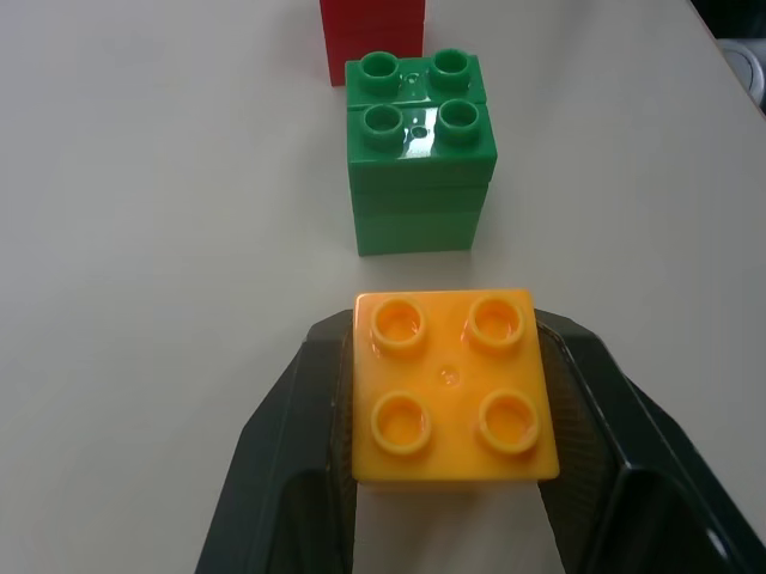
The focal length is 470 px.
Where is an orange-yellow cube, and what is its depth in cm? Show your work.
Location: (453, 385)
Edges: (450, 290), (455, 482)
Size in pixels = √((455 − 450)² + (482 − 290)²) = 192 px
True size ≈ 3.3 cm
Depth = focal length × true size / size in pixels = 470 × 3.3 / 192 = 8.1 cm
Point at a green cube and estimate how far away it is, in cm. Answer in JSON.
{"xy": [420, 153], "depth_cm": 9.6}
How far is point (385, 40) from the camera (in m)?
0.142
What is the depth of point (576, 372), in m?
0.071
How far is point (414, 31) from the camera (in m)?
0.141
